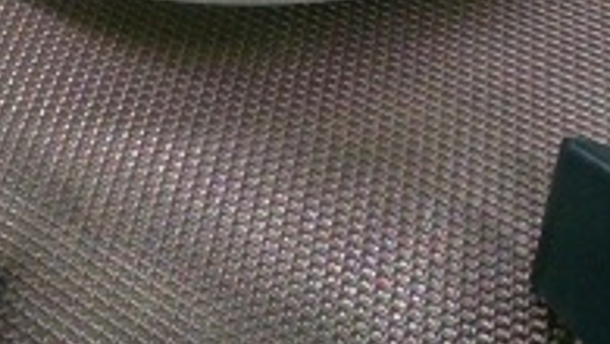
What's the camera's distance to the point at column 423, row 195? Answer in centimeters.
~11.3 centimeters
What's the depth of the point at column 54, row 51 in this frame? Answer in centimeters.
~11.5 centimeters
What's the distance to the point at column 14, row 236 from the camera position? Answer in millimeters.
~101 millimeters
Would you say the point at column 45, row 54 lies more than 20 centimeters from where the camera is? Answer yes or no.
no
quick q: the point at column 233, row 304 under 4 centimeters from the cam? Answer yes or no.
no
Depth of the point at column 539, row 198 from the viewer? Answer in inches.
~4.6 inches
